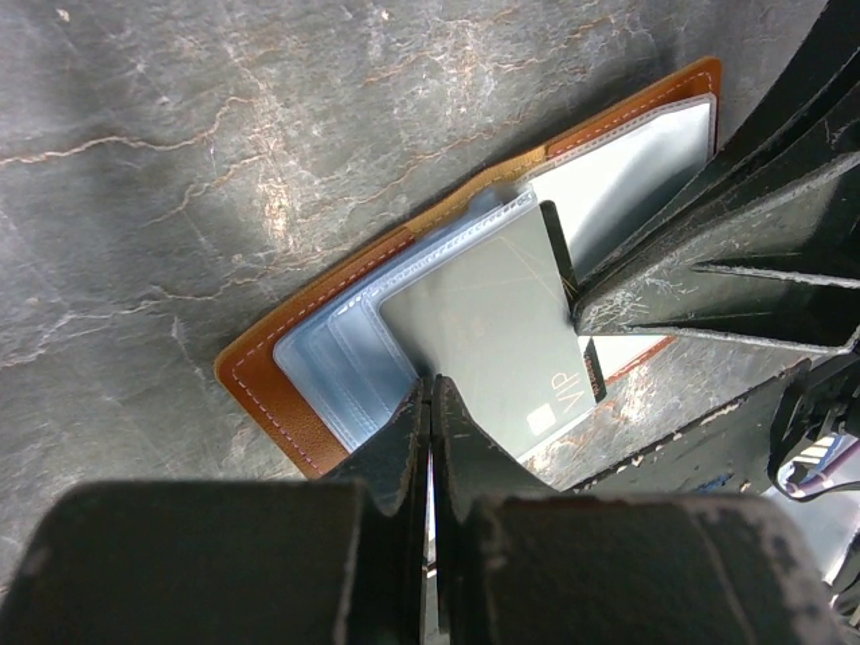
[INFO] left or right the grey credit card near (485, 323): Right.
